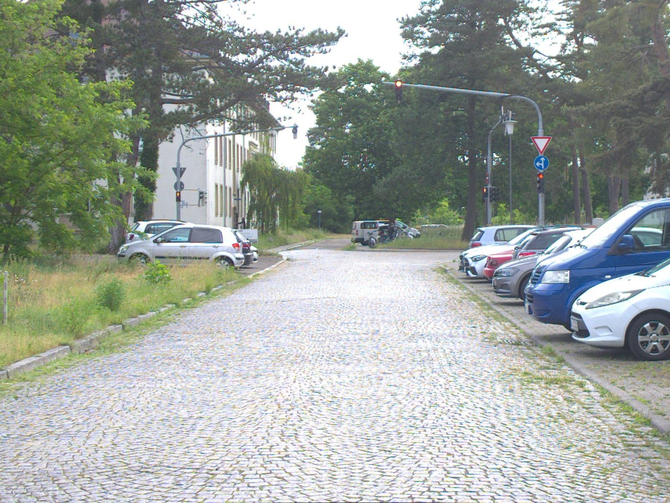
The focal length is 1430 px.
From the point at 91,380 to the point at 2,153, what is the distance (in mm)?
26024

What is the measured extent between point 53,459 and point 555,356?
951 cm

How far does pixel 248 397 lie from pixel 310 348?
503cm

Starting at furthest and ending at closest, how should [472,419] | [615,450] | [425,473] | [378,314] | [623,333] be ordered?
1. [378,314]
2. [623,333]
3. [472,419]
4. [615,450]
5. [425,473]

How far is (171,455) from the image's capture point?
9.42 metres

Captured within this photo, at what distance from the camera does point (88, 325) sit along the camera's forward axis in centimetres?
1930

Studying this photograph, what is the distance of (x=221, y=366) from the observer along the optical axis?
1588 cm

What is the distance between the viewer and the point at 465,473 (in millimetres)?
8787

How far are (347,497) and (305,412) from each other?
11.7 feet

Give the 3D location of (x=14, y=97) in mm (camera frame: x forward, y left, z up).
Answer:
(40133, 8961, 4260)

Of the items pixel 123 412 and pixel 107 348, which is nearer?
pixel 123 412

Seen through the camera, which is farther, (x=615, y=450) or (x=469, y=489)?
(x=615, y=450)

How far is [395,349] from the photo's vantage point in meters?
17.8

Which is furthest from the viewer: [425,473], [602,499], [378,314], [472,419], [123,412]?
[378,314]

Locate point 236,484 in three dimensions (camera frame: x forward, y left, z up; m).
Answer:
(8.46, 0.58, -1.36)

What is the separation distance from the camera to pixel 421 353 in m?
17.2

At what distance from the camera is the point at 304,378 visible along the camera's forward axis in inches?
559

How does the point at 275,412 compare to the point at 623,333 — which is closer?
the point at 275,412

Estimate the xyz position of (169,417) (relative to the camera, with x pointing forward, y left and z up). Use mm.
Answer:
(11488, 1321, -1315)

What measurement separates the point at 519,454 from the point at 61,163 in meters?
32.1

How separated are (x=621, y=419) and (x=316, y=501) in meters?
4.79

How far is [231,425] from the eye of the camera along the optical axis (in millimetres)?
10864

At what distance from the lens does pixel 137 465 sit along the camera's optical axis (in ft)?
29.9
